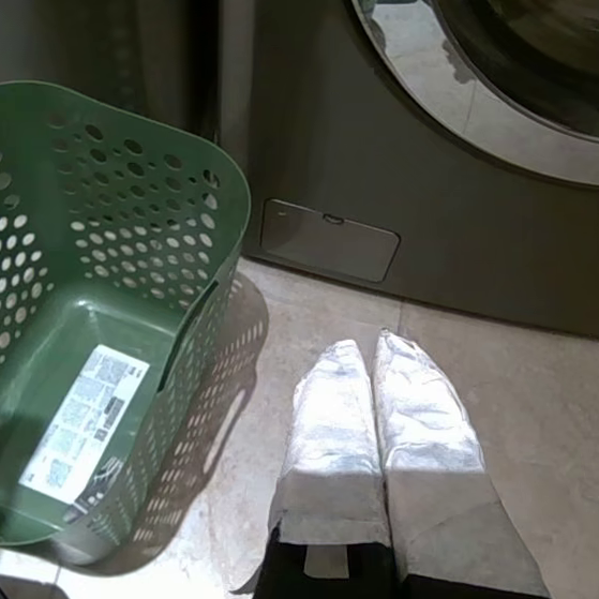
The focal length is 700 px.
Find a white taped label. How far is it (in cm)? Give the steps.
Location: (68, 453)
Endpoints: (53, 498), (114, 350)
Size in pixels = sqrt((114 - 53)**2 + (498 - 350)**2) = 160 px
Actual size ~ 19.3 cm
Depth = focal length * actual size / size in pixels = 700 * 19.3 / 160 = 84.4 cm
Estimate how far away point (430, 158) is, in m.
0.691
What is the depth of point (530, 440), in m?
0.896
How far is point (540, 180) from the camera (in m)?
0.678
